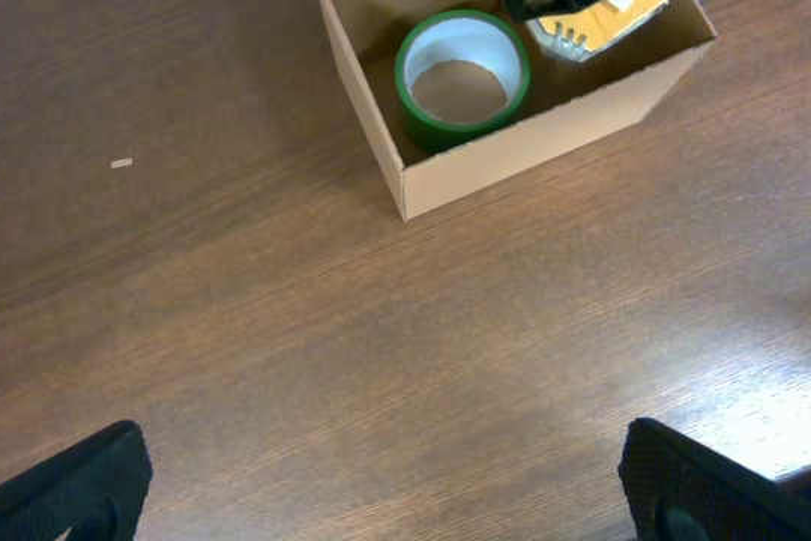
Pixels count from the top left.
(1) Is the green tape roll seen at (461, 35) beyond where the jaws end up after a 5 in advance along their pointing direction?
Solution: yes
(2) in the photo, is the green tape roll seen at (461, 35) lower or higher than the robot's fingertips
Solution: The green tape roll seen at (461, 35) is higher in the photo.
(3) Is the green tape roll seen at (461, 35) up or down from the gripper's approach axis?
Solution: Go up.
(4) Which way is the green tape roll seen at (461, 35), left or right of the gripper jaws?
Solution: Confirmed: right.
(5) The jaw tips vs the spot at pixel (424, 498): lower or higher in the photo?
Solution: The jaw tips are higher in the photo.
